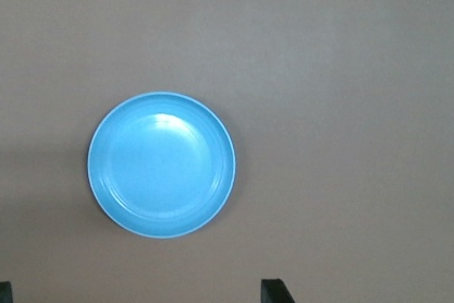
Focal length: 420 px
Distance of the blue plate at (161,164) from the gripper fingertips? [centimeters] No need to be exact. About 42 centimetres.
